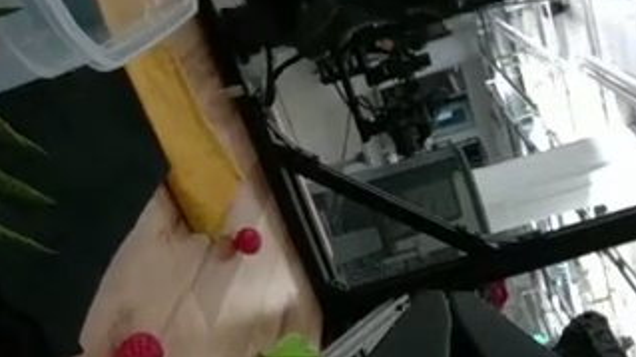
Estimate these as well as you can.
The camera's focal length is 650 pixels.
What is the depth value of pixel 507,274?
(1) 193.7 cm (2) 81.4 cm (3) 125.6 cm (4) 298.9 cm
(2)
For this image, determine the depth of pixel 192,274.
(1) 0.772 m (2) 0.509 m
(2)
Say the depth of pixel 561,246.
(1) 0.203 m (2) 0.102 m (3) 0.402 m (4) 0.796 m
(4)
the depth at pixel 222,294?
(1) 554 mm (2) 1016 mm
(1)
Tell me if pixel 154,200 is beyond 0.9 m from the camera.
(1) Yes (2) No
(2)
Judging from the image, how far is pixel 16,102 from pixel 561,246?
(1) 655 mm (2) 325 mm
(1)
